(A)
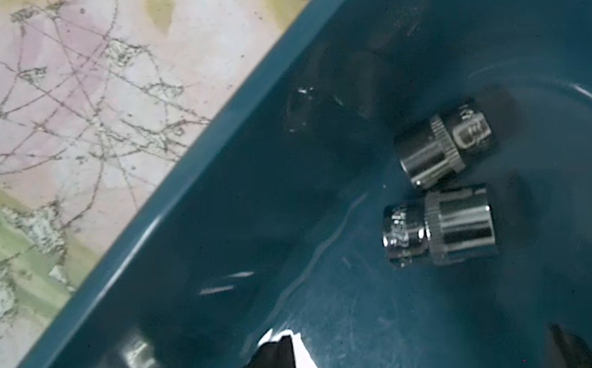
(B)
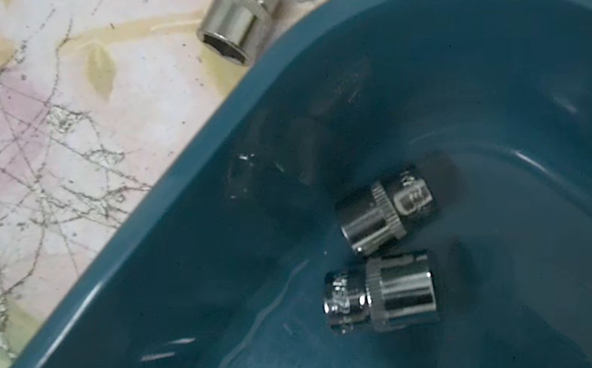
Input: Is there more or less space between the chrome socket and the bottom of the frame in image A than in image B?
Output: more
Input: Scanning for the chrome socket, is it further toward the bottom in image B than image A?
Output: yes
